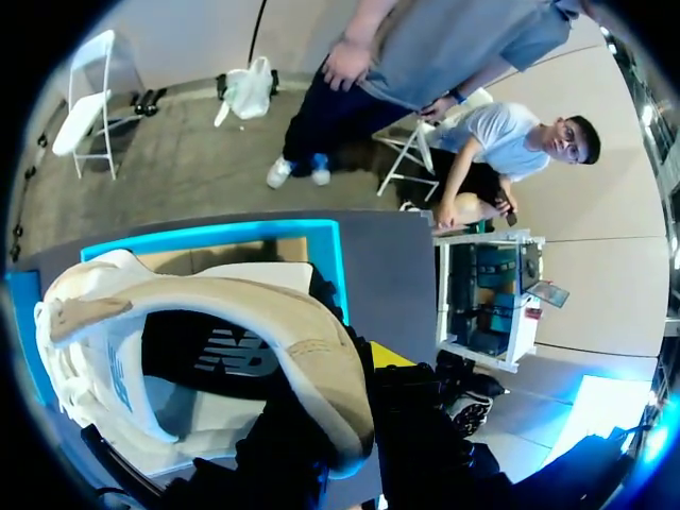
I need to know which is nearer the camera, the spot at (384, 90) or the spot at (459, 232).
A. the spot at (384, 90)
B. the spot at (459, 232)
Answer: A. the spot at (384, 90)
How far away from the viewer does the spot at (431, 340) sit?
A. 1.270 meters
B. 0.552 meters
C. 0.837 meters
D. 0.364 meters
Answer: B. 0.552 meters
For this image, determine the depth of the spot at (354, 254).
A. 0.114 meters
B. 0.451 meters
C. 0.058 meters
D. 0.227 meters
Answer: B. 0.451 meters
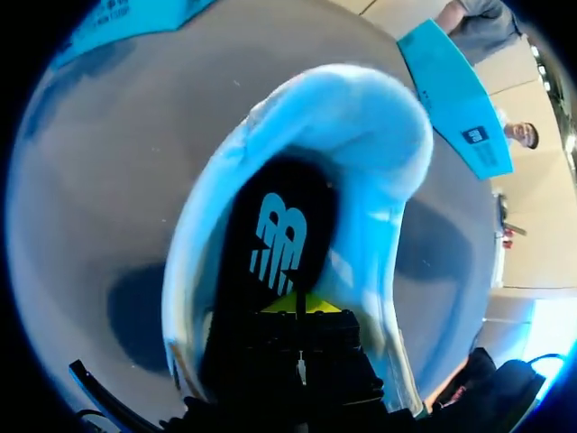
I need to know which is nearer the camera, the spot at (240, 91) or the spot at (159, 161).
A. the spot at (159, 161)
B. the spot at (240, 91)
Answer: A. the spot at (159, 161)
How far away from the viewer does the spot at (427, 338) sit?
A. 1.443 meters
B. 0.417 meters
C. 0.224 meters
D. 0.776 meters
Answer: C. 0.224 meters
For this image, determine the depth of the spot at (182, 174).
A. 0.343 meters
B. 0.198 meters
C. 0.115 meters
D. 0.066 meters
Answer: C. 0.115 meters
